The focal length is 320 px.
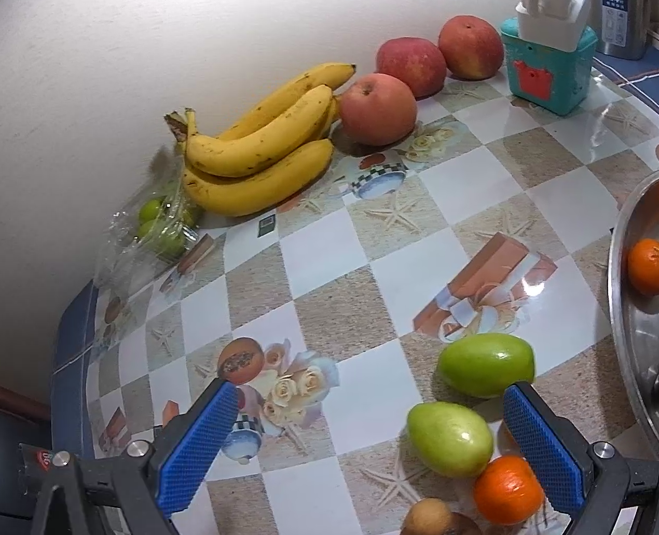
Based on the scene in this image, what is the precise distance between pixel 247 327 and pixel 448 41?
13.99 inches

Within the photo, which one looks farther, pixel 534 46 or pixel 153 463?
pixel 534 46

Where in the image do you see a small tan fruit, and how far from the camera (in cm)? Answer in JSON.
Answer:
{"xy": [427, 519], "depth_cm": 12.5}

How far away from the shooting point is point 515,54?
20.8 cm

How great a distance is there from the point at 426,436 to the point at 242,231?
25.9 cm

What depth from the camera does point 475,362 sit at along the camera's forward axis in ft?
0.48

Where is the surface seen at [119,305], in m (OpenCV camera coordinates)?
(-0.314, 0.049, 0.396)

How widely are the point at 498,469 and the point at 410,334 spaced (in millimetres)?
105

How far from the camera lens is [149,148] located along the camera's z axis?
14.71 inches

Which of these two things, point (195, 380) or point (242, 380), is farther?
point (195, 380)

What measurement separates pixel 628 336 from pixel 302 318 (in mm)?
230

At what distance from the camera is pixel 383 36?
1.024 ft

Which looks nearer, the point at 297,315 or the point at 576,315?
the point at 576,315

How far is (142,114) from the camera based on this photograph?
335mm

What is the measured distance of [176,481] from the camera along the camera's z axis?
0.201 feet

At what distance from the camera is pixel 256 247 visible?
0.979 ft

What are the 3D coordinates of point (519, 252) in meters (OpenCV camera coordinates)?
(0.129, -0.012, 0.189)

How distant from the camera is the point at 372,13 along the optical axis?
289 mm
